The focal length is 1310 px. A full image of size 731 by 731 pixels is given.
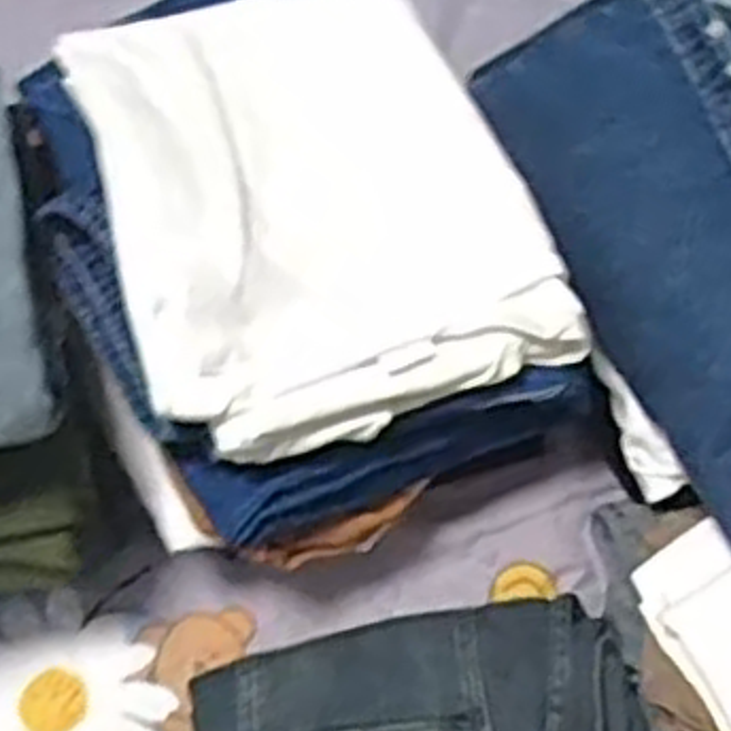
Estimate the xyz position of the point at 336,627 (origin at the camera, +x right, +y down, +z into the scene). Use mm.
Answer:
(-18, 167, 836)

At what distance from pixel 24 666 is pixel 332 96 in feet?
1.318

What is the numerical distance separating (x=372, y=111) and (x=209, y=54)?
0.358 ft

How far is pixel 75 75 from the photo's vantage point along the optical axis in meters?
0.756

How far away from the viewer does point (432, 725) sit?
75.8 cm

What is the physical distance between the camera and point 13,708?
82.5 cm

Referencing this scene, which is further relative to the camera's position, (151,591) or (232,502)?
(151,591)

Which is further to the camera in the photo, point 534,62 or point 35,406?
point 534,62

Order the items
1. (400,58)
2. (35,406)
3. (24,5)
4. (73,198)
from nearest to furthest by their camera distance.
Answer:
(35,406) < (73,198) < (400,58) < (24,5)

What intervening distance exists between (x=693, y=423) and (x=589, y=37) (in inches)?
10.33

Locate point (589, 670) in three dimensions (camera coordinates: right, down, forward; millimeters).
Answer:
(133, 181, 773)

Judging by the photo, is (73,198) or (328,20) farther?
(328,20)

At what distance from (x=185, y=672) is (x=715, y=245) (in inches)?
16.33

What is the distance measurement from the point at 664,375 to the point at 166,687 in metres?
0.362

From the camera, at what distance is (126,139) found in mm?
712

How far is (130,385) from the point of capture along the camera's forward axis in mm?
715

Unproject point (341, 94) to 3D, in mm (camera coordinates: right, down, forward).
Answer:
(-14, -158, 764)

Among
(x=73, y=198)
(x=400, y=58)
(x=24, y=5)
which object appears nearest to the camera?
(x=73, y=198)

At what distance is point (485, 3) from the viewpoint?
3.201ft

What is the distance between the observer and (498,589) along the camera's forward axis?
83.3 centimetres

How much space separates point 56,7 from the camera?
39.98 inches

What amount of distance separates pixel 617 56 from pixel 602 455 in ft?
0.834

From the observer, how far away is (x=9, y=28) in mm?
1017
